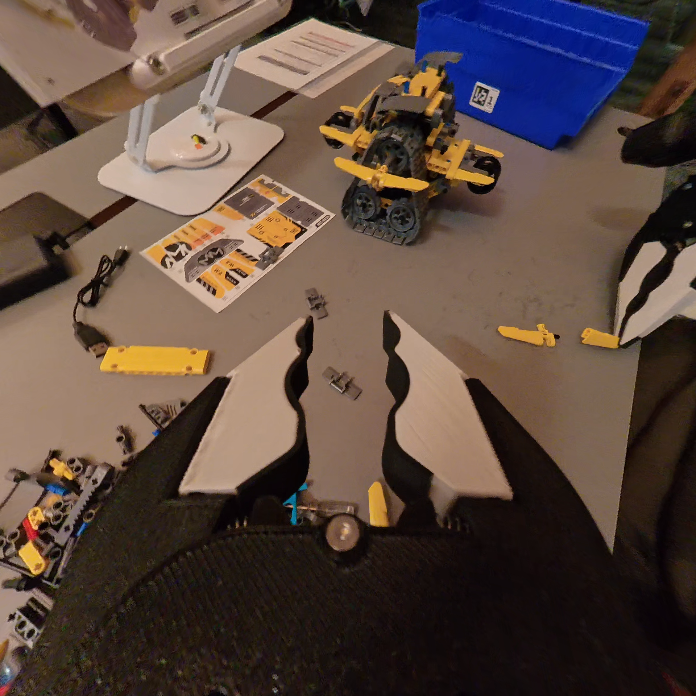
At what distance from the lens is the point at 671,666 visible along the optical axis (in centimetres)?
19.9

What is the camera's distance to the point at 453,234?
0.362 meters

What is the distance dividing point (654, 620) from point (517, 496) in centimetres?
31.2

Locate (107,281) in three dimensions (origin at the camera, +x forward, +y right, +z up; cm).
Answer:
(30.6, -25.3, 7.0)

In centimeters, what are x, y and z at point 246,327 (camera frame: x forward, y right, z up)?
(28.8, -10.0, 2.0)

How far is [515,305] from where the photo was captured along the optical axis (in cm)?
31.5

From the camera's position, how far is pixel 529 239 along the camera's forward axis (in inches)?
14.28

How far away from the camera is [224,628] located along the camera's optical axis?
0.041m

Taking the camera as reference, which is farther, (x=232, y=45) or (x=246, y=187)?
(x=246, y=187)

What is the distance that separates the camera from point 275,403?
0.084m

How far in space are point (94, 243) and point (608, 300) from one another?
22.72 inches

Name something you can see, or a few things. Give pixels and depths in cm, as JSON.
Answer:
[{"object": "bench", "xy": [489, 271], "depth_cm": 33.6}]

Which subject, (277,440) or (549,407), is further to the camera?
(549,407)

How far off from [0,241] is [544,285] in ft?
1.997

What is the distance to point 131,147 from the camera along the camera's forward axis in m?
0.349

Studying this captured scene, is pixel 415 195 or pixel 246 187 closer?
pixel 415 195

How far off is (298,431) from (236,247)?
1.038 feet

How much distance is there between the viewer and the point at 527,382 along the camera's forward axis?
0.273m
